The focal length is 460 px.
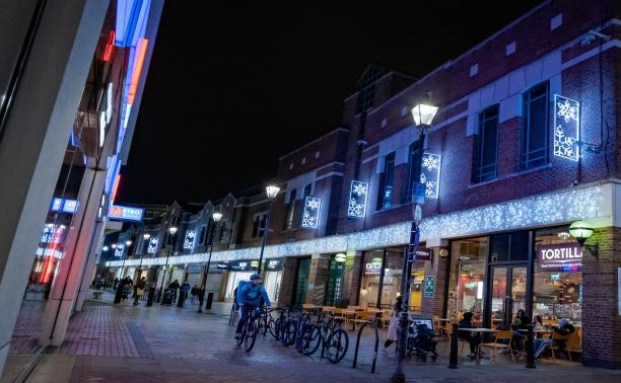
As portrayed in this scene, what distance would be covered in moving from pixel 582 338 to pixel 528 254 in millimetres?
3035

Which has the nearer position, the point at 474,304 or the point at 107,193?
the point at 107,193

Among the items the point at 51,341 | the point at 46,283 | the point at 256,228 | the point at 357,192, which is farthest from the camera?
the point at 256,228

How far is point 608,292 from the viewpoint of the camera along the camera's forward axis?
11.6 metres

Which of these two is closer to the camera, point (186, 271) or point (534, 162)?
point (534, 162)

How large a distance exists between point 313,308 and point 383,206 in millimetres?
7106

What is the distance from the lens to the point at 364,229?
23.9 m

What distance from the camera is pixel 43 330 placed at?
778 cm

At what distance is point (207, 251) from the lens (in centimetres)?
4538

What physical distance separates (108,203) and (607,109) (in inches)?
619

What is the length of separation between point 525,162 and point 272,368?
11.5 m

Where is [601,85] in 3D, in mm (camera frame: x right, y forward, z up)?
(8393, 13180, 3061)

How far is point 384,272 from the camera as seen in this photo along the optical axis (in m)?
21.8

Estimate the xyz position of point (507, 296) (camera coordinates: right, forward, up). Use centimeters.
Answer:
(642, 1485, -342)

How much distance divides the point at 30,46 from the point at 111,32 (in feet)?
9.87

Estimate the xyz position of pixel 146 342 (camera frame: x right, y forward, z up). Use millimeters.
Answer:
(-3646, 10156, -3375)

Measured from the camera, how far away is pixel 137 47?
8.00 m

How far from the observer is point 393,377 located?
833cm

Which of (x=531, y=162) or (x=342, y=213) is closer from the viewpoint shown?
(x=531, y=162)

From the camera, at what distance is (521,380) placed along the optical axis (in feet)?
29.3

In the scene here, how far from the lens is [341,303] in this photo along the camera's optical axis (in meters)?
22.7

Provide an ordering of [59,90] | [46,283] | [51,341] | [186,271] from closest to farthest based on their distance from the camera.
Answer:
[59,90] → [46,283] → [51,341] → [186,271]

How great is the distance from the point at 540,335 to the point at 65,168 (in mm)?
13310
